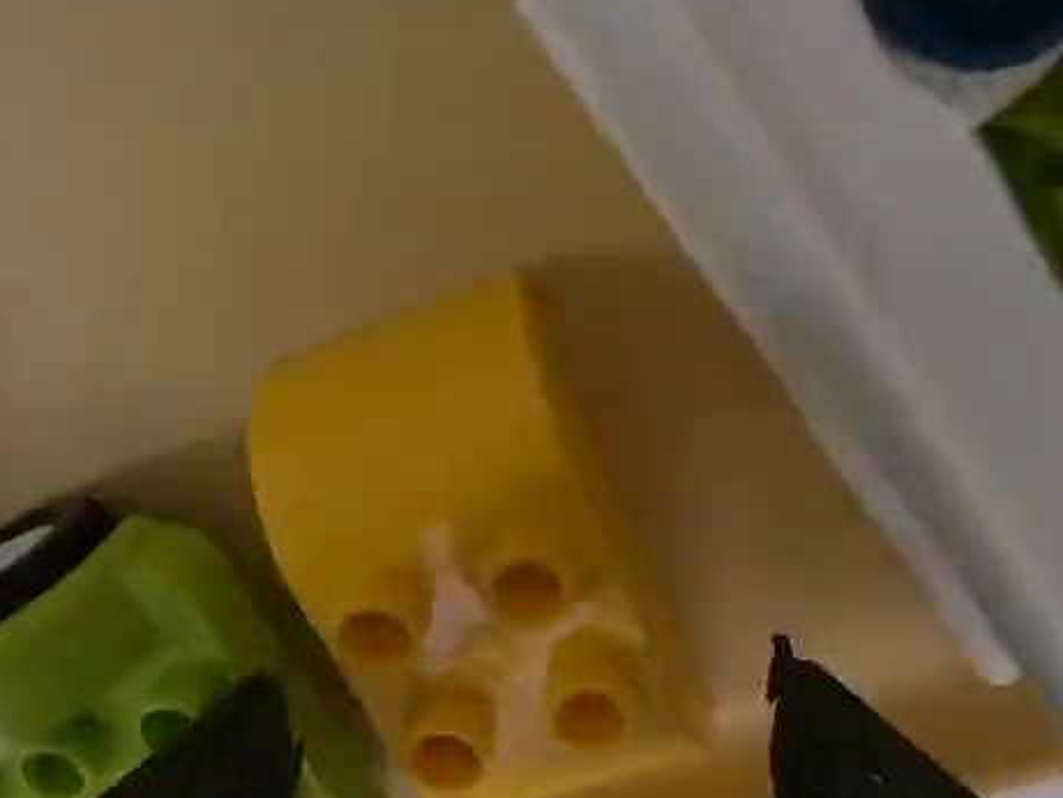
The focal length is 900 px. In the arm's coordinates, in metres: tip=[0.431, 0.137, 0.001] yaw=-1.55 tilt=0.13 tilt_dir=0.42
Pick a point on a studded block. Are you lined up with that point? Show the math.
Studded block: pixel (464, 545)
Going straight down, the gripper lands at: (534, 707)
Error right in the picture: about -0.008 m
Error up in the picture: about 0.019 m
Picture right, in the arm's axes = (cos(yaw), sin(yaw)) = (cos(-1.55), sin(-1.55)) = (0.021, -1.000)
Picture up, in the arm's axes = (-sin(yaw), cos(yaw)) = (1.000, 0.021)
Move = error right * picture right + error up * picture up = -0.008 * (0.021, -1.000) + 0.019 * (1.000, 0.021) = (0.019, 0.008) m
Target = tip + move = (0.431, 0.137) + (0.019, 0.008) = (0.450, 0.145) m
Distance to move = sqrt(0.019^2 + 0.008^2) = 0.021 m
Lined up (within 0.02 m)? 0.021 >= 0.02, so no
